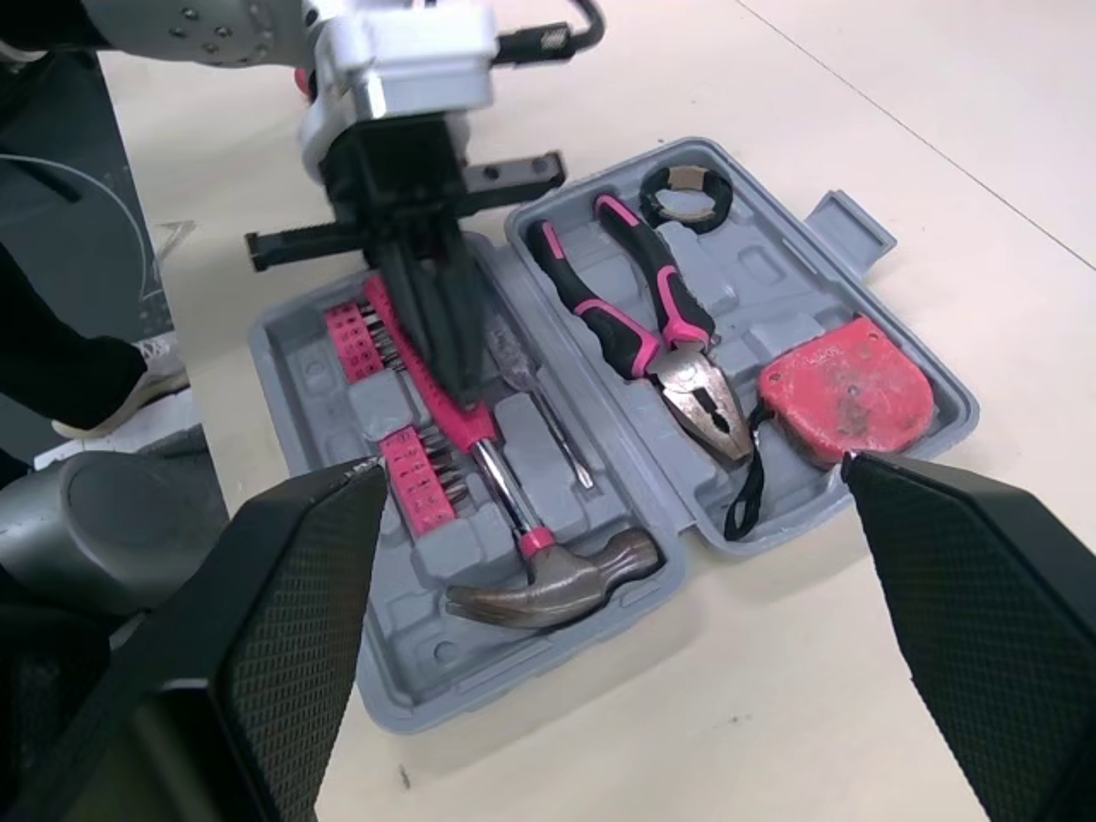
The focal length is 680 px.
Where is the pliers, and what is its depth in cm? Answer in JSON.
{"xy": [694, 389], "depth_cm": 26.7}
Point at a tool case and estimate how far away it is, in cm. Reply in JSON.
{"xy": [778, 281], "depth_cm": 29.7}
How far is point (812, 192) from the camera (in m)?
0.34
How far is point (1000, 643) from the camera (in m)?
0.07
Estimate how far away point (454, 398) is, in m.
0.26
